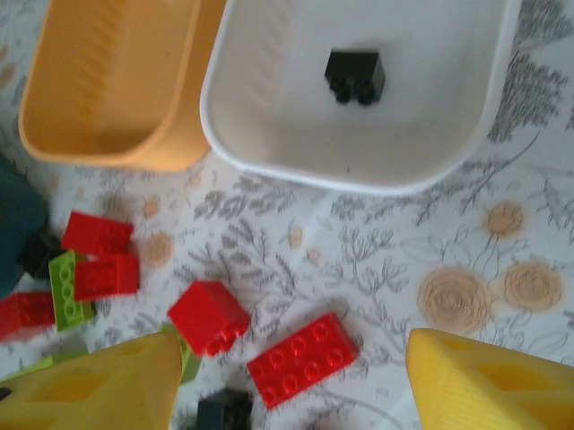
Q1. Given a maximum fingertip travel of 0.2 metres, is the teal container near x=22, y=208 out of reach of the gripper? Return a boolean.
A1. true

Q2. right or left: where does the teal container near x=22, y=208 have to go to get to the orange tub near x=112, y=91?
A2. right

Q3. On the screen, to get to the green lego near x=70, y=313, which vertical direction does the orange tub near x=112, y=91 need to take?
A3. down

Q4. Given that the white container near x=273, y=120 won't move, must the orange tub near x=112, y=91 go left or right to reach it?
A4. right

